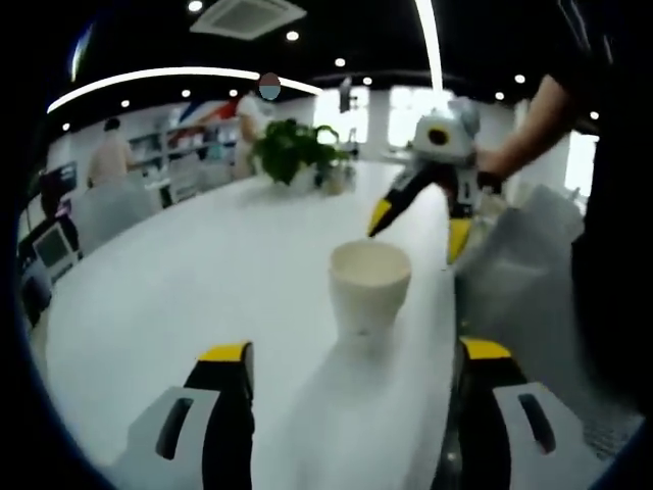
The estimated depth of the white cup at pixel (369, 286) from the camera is 6.3 in.
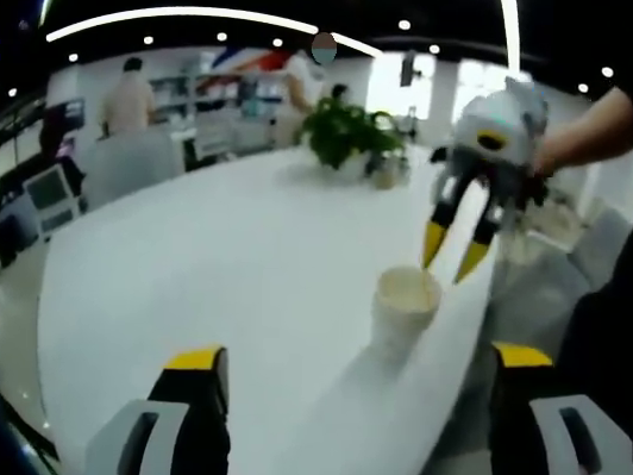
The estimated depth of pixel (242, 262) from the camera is 18.7 in.
